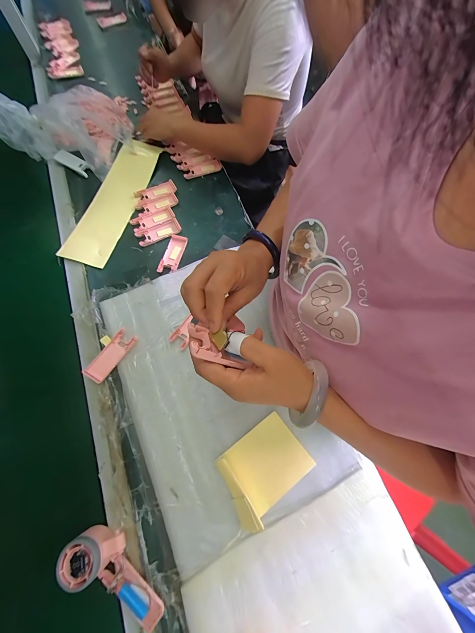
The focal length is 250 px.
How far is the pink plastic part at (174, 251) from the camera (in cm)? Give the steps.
Endpoints: (178, 235), (161, 272)
Actual span ≈ 9.7 cm
Apparent span = √((178 − 161)² + (272 − 235)²) = 41 px
Depth = focal length × actual span / apparent span = 250 × 9.7 / 41 = 59.1 cm
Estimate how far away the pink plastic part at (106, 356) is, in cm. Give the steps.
Endpoints: (134, 336), (93, 382)
Actual span ≈ 11.9 cm
Apparent span = √((134 − 93)² + (382 − 336)²) = 62 px
Depth = focal length × actual span / apparent span = 250 × 11.9 / 62 = 48.0 cm
